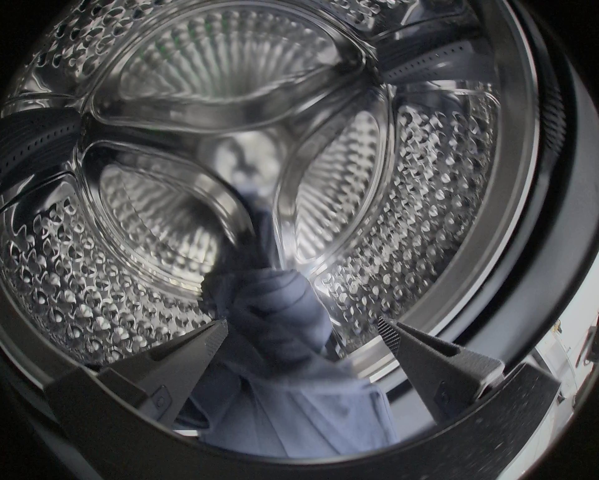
What is the depth value of the point at (277, 141)? Tell me briefly.

The depth is 17.4 cm.

How long would a straight line from the drum at (398, 206) to the point at (161, 184) be? Tell me briefly.

Just about 37.6 cm.

Taking 6 cm as the threshold, is the point at (229, 112) beyond it from the camera? Yes or no?

Yes

In this picture, how far from the camera is the drum at (398, 206)? Tell me briefly.

I'd estimate 26.8 cm.

